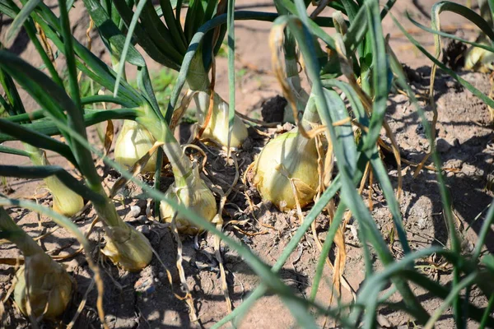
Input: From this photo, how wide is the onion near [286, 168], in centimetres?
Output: 8.2 cm.
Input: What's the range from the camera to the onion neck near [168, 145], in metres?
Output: 0.727 m.
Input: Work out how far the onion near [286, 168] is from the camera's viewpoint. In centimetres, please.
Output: 77.0 cm.
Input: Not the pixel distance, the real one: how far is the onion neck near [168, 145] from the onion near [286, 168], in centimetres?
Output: 12.2 cm.
